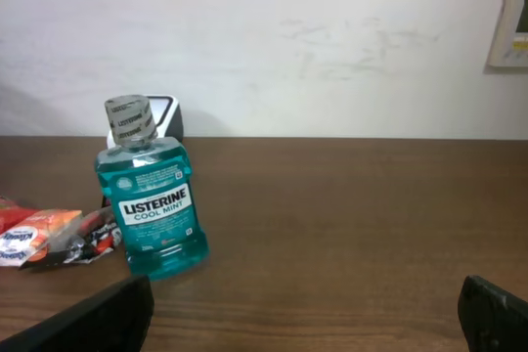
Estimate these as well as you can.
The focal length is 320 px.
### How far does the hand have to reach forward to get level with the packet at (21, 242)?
17.2 cm

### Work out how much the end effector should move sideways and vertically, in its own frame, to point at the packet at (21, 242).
left 27.2 cm and down 11.3 cm

